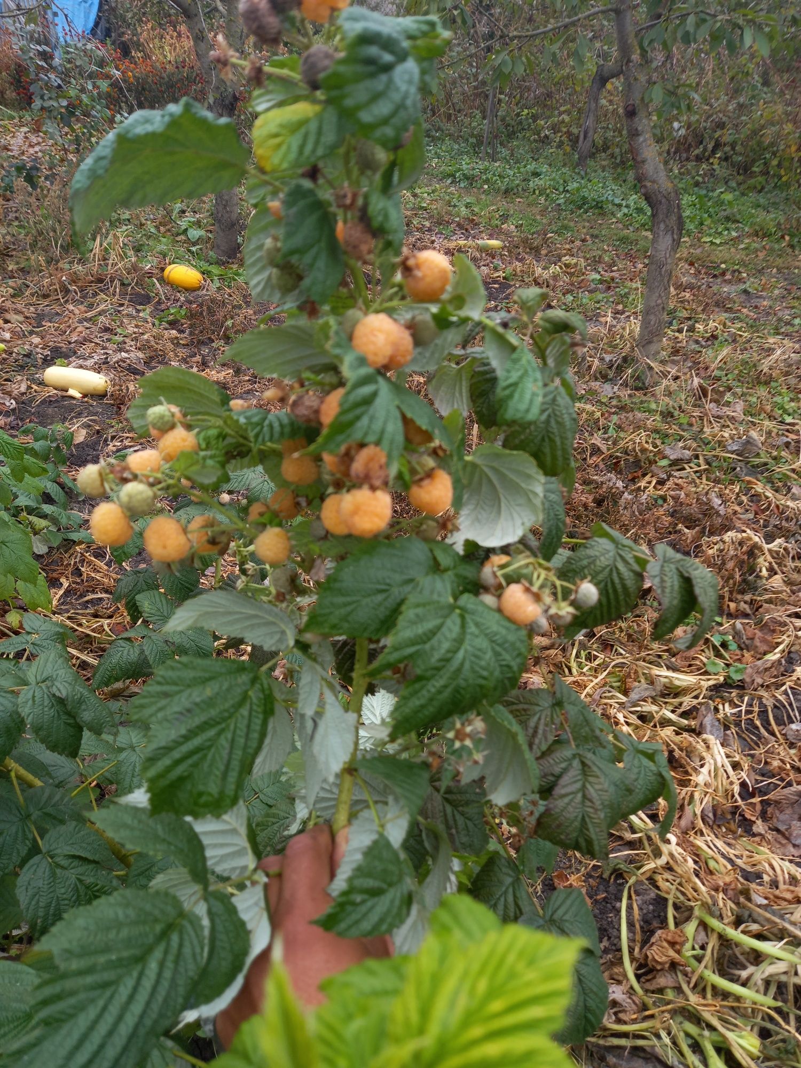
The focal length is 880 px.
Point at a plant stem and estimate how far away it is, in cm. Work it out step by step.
Pixel: (354, 708)
Opposite edges: (339, 830), (365, 637)
Size in pixels = sqrt((365 - 339)^2 + (830 - 637)^2) = 195 px
True size: about 13.2 cm
Depth = focal length * true size / size in pixels = 880 * 13.2 / 195 = 59.6 cm
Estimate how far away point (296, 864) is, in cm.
57.2
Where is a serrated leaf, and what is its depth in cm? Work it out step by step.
Pixel: (157, 162)
Opposite edges: (69, 194), (236, 134)
Size in pixels = sqrt((236 - 69)^2 + (194 - 134)^2) = 177 px
True size: about 9.9 cm
Depth = focal length * true size / size in pixels = 880 * 9.9 / 177 = 49.2 cm
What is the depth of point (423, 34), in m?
0.46
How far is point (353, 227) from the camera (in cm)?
48.3
